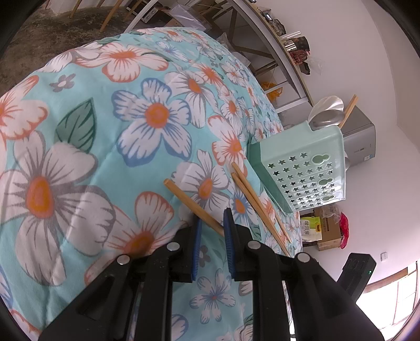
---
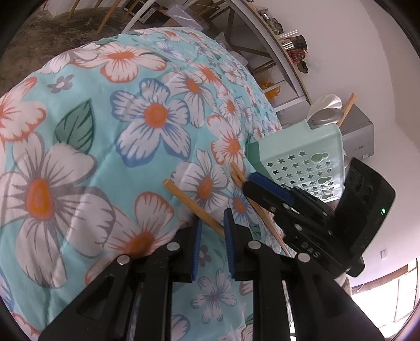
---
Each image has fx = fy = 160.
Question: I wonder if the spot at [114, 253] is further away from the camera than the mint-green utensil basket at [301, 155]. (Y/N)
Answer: N

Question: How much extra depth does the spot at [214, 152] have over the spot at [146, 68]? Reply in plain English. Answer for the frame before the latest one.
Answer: About 4.9 centimetres.

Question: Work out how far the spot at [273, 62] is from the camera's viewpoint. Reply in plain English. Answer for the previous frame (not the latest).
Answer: Looks like 130.7 centimetres.

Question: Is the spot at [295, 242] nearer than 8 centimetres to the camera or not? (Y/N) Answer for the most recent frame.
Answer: N

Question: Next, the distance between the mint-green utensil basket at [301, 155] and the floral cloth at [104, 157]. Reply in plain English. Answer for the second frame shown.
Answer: It's about 21.3 centimetres.

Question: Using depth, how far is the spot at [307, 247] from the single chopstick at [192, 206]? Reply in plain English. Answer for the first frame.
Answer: Best guess: 203.2 centimetres.

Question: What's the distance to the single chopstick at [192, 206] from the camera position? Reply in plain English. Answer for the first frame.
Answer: Somewhere near 10.0 centimetres.

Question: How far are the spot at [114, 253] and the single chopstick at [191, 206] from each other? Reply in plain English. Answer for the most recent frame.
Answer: 5.6 centimetres or so.

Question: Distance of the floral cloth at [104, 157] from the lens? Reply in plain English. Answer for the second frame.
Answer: That's 7.0 centimetres.

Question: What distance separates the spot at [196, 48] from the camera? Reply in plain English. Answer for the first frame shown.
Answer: Roughly 19.6 centimetres from the viewpoint.

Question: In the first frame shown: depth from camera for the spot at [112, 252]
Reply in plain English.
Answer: I'd estimate 6.0 centimetres.

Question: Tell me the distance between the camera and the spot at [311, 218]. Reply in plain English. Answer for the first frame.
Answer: I'd estimate 142.7 centimetres.

